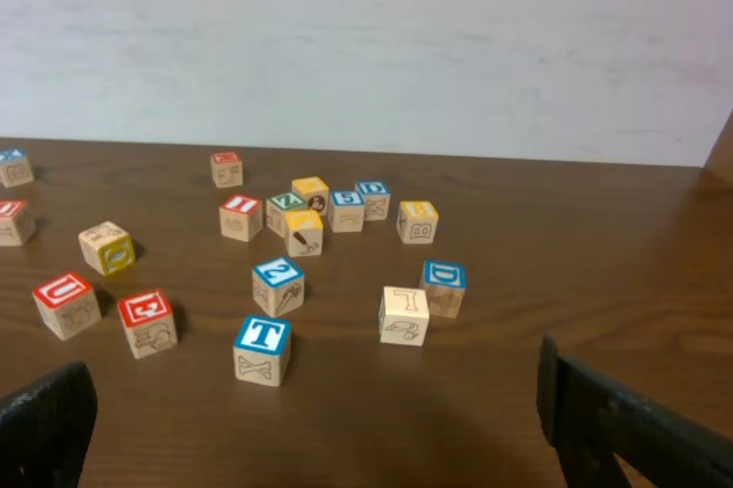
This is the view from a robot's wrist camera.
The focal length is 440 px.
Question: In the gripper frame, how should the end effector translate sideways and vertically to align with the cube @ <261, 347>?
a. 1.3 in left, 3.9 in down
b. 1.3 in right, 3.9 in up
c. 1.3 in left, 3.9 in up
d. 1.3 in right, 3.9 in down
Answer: a

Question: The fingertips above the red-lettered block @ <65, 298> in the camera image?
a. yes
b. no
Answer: b

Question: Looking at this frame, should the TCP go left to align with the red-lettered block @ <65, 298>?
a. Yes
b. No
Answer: a

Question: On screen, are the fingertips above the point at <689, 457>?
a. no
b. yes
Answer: b

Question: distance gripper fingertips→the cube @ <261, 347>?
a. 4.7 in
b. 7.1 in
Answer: b

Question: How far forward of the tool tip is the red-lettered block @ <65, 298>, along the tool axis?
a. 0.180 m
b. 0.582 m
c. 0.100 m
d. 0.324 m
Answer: a

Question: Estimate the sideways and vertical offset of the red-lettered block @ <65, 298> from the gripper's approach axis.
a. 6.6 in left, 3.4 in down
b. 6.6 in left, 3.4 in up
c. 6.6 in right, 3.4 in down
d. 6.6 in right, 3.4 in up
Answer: a

